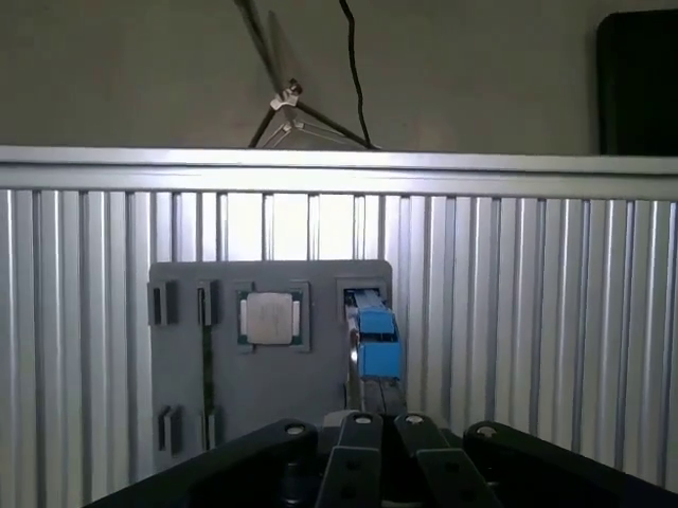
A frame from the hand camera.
**Out of the square chip near (271, 318) and the spot at pixel (649, 16), which is closer in?**
Comparing the square chip near (271, 318) with the spot at pixel (649, 16), the nearer to the camera is the square chip near (271, 318).

**Is it the spot at pixel (228, 17) or the spot at pixel (488, 215) that's farther from the camera?**
Of the spot at pixel (228, 17) and the spot at pixel (488, 215), the camera is farther from the spot at pixel (228, 17).

**Does the spot at pixel (281, 82) sit beyond the 200 cm mark from the camera?**
No

**How far are the spot at pixel (369, 32) and the square chip near (271, 318) from each other?**
The direct distance between the spot at pixel (369, 32) and the square chip near (271, 318) works out to 104.9 cm.

**How far away does the spot at pixel (326, 234) sit from the point where this was shot?**
The spot at pixel (326, 234) lies at roughly 36.1 cm from the camera.

